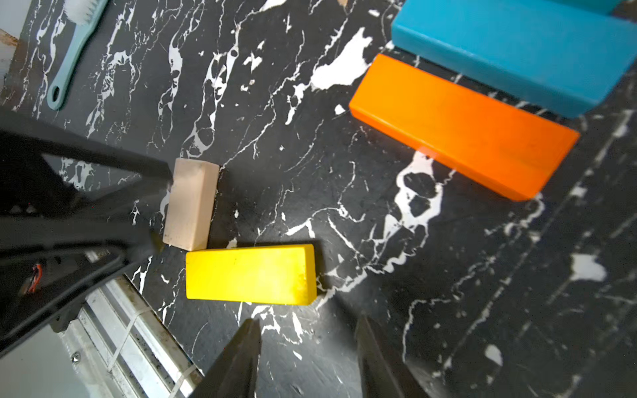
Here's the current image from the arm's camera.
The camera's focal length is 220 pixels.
The gripper needs to line up with the wood block at [195, 176]; what side-to-side move does that take? Use inches. No need to be exact.
Answer:
left 3
Robot, how far up or down in your own frame do you need to shift to line up with the pale teal brush at [76, 13]? Use inches. No need to be exact.
Answer:
up 6
Is the pale teal brush at [76, 13] positioned to the left or right of the gripper in this frame?
Answer:
left
Which way, up or down in the wrist camera picture, should the jaws move so they point straight at the wood block at [195, 176]?
Answer:
up
